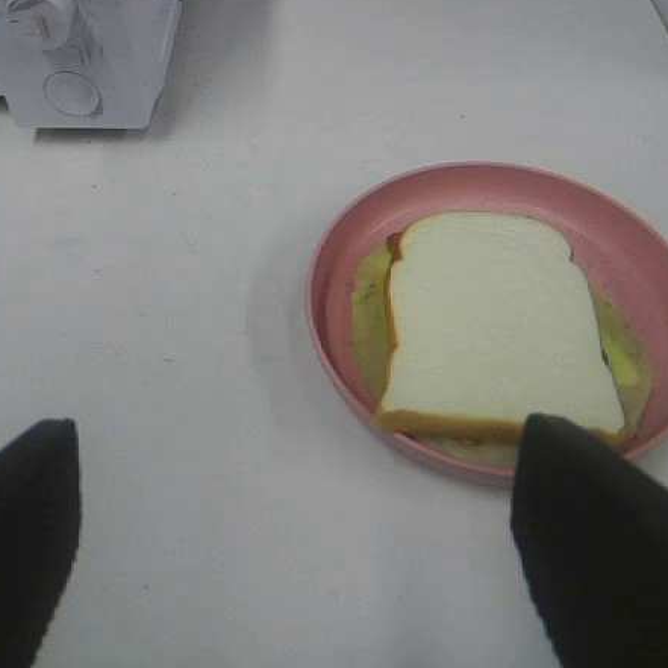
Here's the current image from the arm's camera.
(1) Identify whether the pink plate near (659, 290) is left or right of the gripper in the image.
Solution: right
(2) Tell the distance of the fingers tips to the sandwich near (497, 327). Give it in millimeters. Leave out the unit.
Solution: 264
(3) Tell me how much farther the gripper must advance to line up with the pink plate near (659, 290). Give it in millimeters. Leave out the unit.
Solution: 283
